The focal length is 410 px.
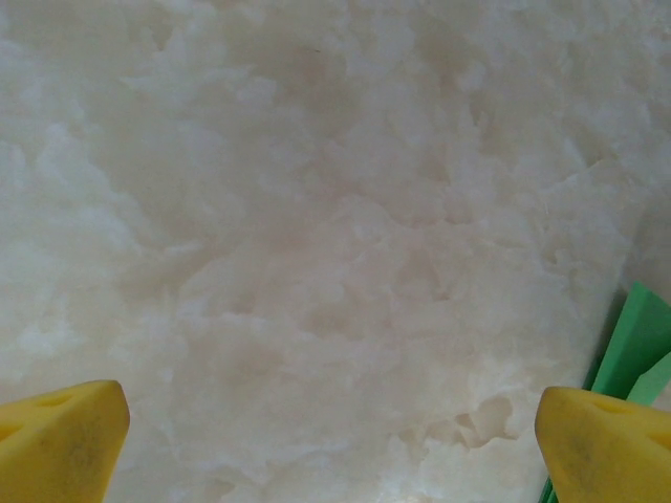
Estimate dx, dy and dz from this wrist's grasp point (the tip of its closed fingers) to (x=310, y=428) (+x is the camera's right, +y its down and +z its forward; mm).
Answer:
(-9, 50, 106)

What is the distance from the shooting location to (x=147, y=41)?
18.7 cm

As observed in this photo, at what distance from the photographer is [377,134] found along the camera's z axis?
225mm

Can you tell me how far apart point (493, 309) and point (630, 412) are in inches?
6.73

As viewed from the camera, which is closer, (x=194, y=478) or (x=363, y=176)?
(x=194, y=478)

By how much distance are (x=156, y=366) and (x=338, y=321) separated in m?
0.086

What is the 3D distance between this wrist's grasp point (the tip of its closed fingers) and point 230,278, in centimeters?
11.1

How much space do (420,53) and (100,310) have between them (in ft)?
0.709

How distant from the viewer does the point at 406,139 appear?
0.757ft

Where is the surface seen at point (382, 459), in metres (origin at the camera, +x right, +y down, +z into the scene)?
(0.028, 0.105, 0.211)

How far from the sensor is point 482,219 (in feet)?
0.805

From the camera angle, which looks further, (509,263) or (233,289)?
(509,263)

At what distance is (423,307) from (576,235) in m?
0.128

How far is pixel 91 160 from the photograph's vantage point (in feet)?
0.576

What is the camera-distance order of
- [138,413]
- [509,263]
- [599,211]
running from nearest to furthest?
[138,413], [509,263], [599,211]

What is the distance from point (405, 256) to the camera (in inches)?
8.85

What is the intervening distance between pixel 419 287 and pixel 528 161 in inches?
4.53

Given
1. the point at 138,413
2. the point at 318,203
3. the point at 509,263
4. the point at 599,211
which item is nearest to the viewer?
the point at 138,413

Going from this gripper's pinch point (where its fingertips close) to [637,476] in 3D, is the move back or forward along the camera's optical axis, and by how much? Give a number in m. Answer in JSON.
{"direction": "back", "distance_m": 0.029}

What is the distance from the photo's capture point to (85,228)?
173 mm

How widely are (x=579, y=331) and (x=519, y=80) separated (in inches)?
6.59

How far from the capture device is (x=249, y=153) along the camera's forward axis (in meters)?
0.199

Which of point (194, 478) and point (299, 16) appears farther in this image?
point (299, 16)

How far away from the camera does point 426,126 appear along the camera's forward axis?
0.775ft

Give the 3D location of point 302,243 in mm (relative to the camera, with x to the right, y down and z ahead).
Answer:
(-13, -6, 205)

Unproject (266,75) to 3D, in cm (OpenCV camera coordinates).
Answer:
(-3.1, -9.0, 20.5)

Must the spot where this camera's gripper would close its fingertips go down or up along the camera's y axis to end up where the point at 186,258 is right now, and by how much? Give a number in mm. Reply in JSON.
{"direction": "up", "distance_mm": 33}
